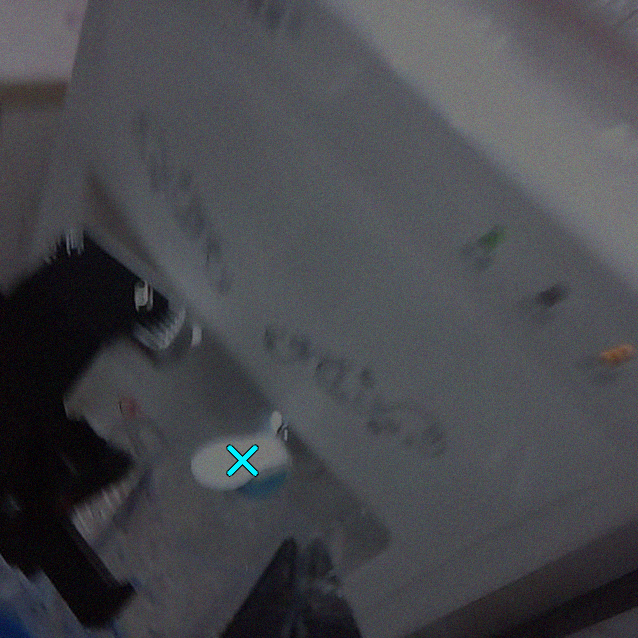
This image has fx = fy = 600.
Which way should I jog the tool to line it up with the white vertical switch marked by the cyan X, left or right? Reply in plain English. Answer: Left for the white vertical switch marked by the cyan X.
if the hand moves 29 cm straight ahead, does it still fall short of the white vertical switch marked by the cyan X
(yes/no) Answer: no
